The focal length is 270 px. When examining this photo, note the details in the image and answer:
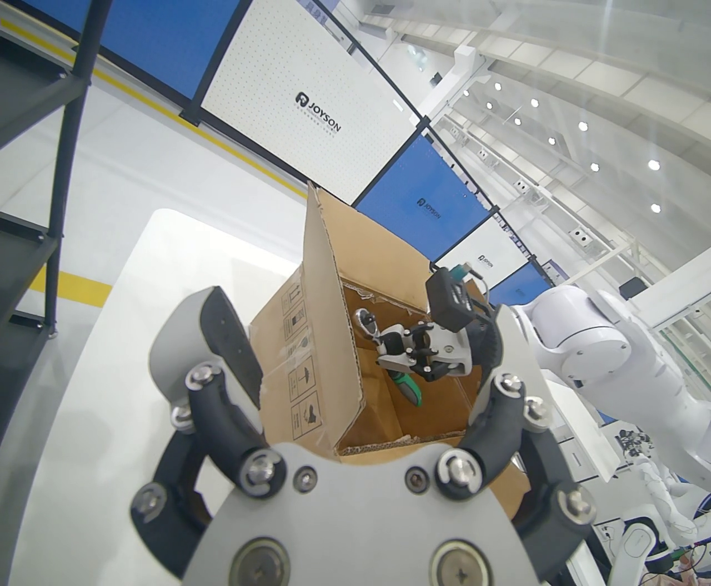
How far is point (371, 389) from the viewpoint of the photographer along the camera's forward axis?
52.9cm

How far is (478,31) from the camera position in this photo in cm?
506.7

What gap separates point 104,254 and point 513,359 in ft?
4.444

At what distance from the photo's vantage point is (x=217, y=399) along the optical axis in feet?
0.242

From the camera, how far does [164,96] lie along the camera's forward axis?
6.345 feet

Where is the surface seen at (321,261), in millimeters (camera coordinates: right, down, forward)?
(-36, -29, 237)

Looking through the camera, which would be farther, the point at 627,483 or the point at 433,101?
the point at 433,101

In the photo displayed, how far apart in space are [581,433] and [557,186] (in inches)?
244.41

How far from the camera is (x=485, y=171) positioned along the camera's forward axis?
5.831 m

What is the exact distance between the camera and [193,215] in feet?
4.498

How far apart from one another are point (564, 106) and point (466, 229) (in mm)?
4245

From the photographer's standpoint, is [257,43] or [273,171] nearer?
[257,43]

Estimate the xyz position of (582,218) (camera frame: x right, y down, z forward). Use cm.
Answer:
(469.9, -159.3, 545.7)

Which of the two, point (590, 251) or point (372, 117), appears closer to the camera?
point (372, 117)

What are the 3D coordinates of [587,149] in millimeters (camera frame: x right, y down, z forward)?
(4533, -2905, 5028)

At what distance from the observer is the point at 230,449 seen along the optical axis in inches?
2.58

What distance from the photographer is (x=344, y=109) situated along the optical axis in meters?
2.060

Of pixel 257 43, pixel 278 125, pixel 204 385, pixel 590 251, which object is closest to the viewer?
pixel 204 385

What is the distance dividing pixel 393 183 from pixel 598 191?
548.0cm

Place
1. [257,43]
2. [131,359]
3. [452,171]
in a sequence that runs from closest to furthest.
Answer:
[131,359], [257,43], [452,171]

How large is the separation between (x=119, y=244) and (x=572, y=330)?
4.691 ft

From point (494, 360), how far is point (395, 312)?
413mm

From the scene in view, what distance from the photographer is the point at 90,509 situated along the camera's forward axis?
201mm
